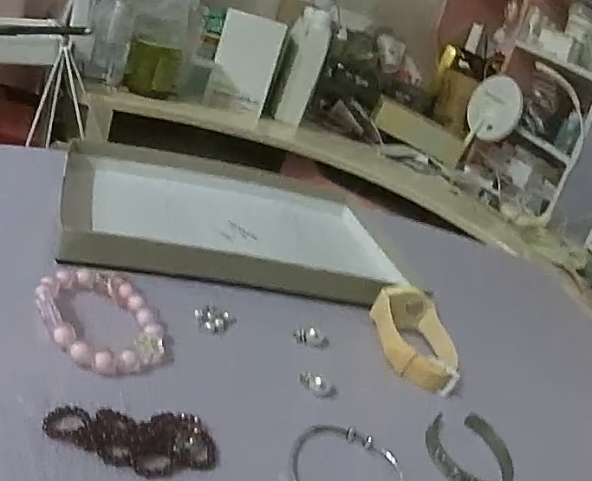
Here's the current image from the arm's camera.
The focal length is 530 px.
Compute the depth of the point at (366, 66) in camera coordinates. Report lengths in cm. 122.5 centimeters
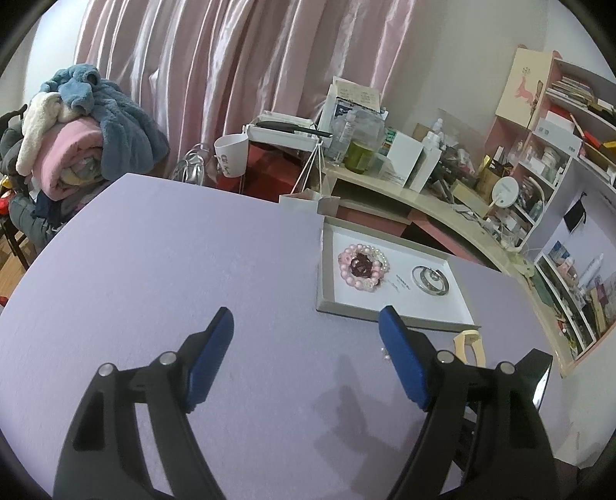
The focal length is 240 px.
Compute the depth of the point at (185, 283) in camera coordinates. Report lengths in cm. 26.2 centimeters
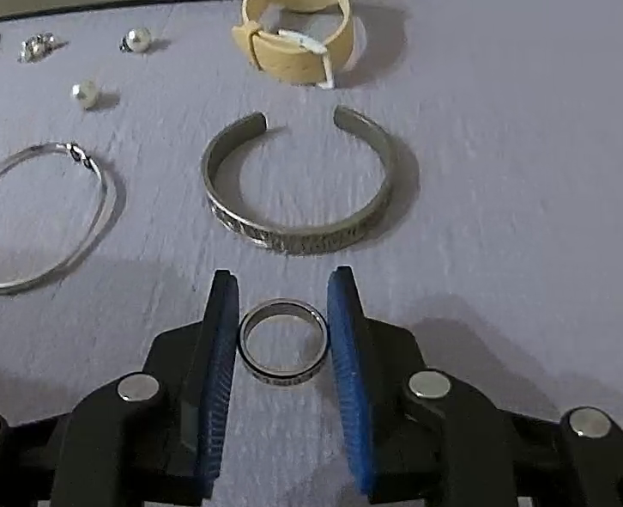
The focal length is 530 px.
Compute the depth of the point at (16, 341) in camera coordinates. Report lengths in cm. 14.5 centimeters
